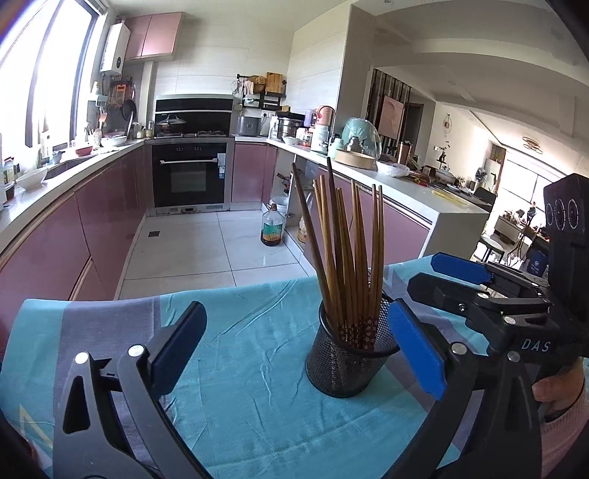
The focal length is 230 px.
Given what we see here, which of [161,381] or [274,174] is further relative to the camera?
[274,174]

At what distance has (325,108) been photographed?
5.108ft

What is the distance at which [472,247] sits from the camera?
0.943 m

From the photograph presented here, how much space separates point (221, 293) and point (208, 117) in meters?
2.490

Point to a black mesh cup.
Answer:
[346,365]

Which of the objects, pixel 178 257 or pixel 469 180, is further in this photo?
pixel 469 180

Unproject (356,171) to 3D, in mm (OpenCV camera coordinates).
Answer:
(276, -307, 1000)

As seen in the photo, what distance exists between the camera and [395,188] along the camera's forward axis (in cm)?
82.2

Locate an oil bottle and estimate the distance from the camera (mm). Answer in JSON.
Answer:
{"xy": [271, 230], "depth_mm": 1836}

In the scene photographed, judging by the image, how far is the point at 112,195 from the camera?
103.8cm

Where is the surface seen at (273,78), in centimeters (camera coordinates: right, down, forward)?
(-29.5, -196.5, 228.7)

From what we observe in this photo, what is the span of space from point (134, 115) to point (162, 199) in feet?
3.549

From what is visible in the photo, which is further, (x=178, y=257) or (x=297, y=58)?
(x=297, y=58)

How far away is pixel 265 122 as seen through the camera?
2.462 metres

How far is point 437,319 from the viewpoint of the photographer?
12.91 inches

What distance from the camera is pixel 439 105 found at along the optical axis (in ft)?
11.001

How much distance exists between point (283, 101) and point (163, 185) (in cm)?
175.3

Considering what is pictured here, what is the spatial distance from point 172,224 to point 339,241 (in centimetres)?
214.2

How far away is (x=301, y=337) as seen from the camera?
0.922 feet
